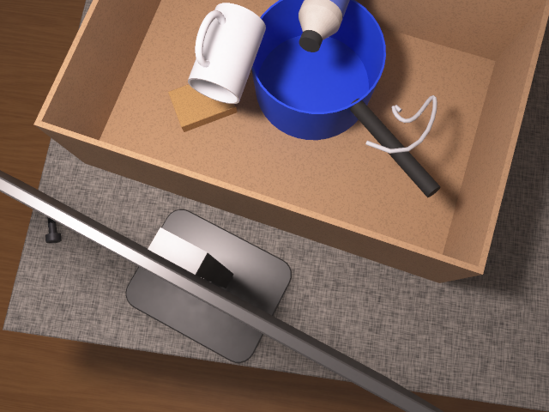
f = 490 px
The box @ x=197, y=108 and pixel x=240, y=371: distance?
824mm
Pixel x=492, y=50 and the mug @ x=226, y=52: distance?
458mm
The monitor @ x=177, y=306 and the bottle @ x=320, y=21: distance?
461mm
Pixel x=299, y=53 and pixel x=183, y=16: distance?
217mm
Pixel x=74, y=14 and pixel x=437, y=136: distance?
1315mm
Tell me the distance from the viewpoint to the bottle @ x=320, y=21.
661mm
